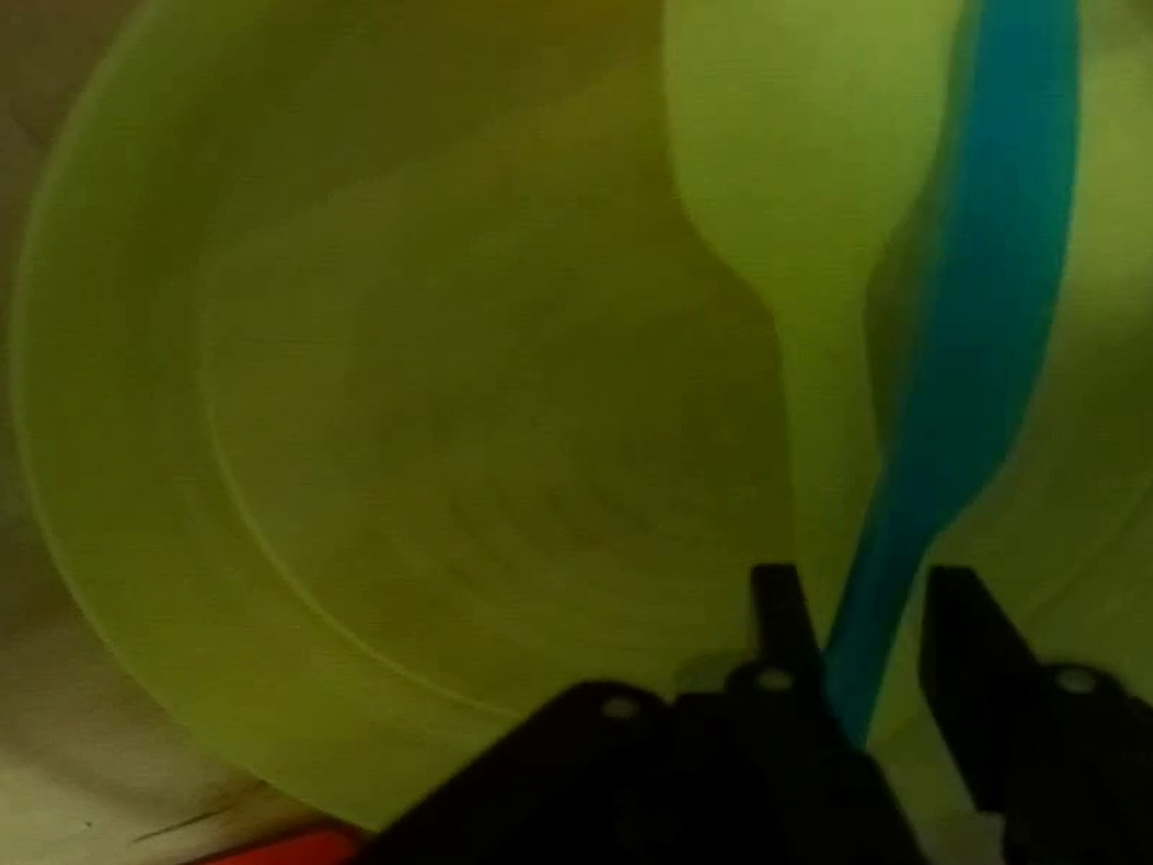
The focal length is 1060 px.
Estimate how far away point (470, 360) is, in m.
0.151
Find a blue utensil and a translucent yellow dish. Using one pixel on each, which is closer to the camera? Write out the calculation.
Blue utensil: at (991, 291), depth: about 14.3 cm
Translucent yellow dish: at (427, 478), depth: about 16.4 cm
Comparison: 14.3 < 16.4
Closer: blue utensil
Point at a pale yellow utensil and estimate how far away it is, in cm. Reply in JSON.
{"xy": [805, 159], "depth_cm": 13.3}
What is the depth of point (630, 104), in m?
0.129
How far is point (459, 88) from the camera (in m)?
0.126
